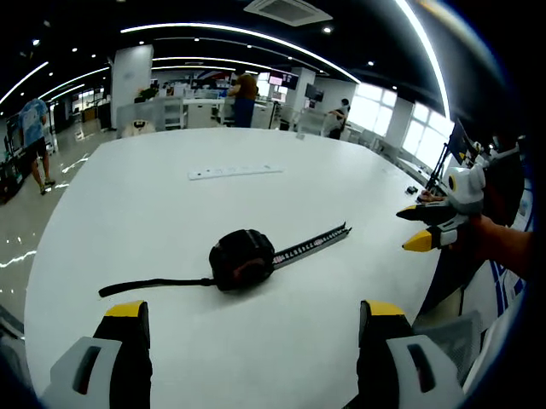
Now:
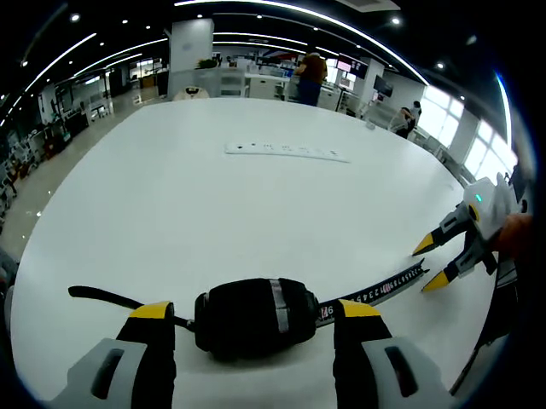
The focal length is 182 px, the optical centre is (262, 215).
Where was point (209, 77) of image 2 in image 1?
[151, 108]
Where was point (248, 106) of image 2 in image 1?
[195, 137]
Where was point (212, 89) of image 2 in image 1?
[154, 118]
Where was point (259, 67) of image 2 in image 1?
[195, 91]
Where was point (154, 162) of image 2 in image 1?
[137, 192]
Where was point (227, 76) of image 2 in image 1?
[167, 104]
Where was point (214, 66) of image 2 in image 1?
[154, 95]
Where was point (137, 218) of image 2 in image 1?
[142, 231]
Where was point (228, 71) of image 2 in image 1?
[167, 99]
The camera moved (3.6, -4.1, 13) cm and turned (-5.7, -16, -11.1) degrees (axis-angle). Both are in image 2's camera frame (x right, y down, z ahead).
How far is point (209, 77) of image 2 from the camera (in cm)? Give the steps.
Same point in image 1: (151, 108)
Lens distortion: too large to triangulate
Depth by eye: about 108.9 cm
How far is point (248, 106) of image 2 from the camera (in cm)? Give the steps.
Same point in image 1: (195, 137)
Lens distortion: too large to triangulate
Depth by eye: about 63.2 cm
